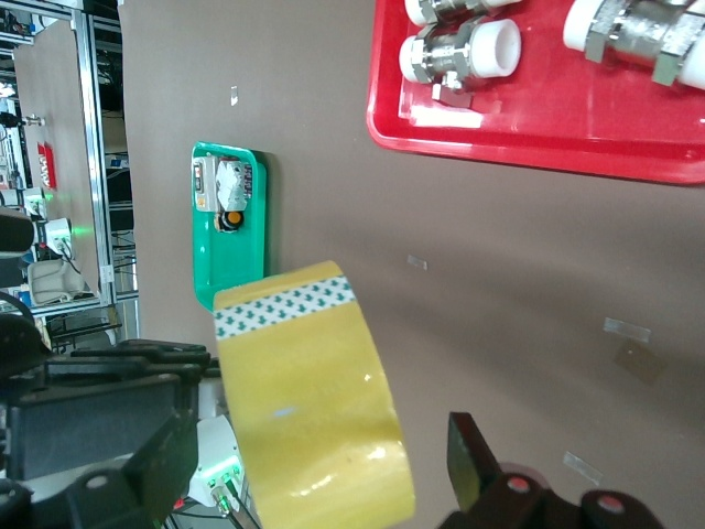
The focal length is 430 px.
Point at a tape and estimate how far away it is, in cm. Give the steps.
Position in the image: (306, 390)
Edges: (233, 426), (387, 386)
Span in pixels = √((387 − 233)² + (426 − 386)²) = 159 px
Real span ≈ 4.5 cm
Depth = focal length × real span / span in pixels = 430 × 4.5 / 159 = 12.2 cm
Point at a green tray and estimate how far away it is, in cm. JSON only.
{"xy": [228, 259], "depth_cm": 83.7}
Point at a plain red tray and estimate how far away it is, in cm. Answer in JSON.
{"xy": [568, 112], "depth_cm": 33.1}
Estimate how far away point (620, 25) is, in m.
0.264
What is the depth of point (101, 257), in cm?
191.1
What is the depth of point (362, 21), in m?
0.484
